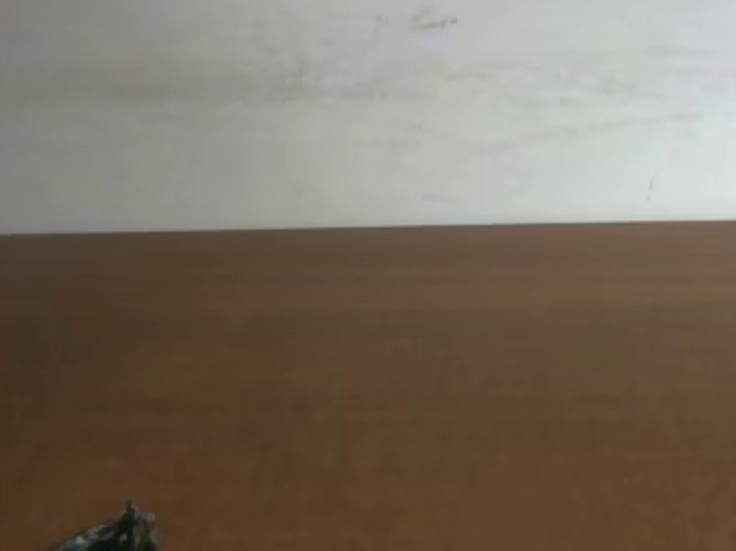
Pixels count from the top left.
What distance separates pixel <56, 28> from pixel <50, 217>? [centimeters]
16.7 cm

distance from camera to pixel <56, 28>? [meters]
0.613 m

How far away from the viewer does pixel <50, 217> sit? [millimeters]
689 mm

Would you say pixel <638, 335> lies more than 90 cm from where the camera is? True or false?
false

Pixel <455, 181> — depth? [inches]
24.0 in

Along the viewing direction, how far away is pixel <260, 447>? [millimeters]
385 mm

